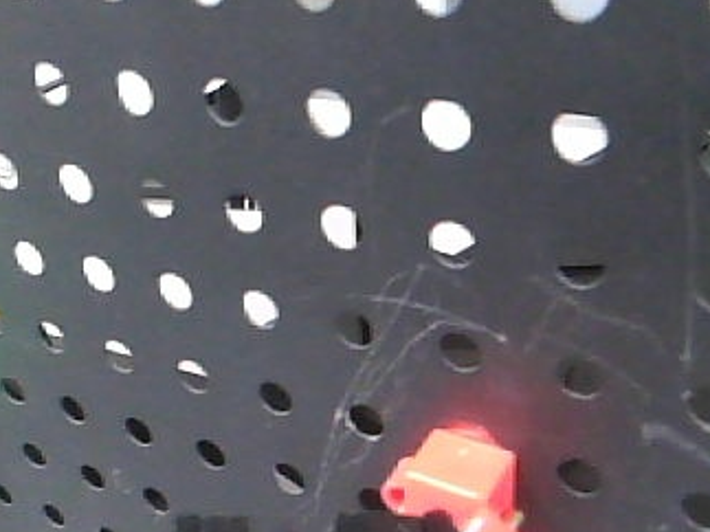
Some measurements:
Query: How far away does the surface at [67, 377] sit from the point where this was shot? In cm, please. Leave out the unit.
Result: 20.5
Query: Checking: how far is the surface at [656, 203] from my camera right now? In cm, please. Leave out the unit.
Result: 13.2
Query: For this photo, is the surface at [339, 143] or the surface at [23, 258] closer to the camera?
Result: surface at [339, 143]
Query: Compute the depth of the surface at [473, 84] in camera coordinates. In cm, please. Leave out the unit.
Result: 13.7
Query: depth of the surface at [434, 20]
In cm, please. Leave out the unit.
Result: 13.6
Query: What's the range from the camera to the surface at [157, 236]? In cm, please. Leave out the unit.
Result: 17.5
Query: Kindly provide the distance between the surface at [67, 377] and the surface at [656, 203]. In cm, please. Leave out the unit.
Result: 12.0
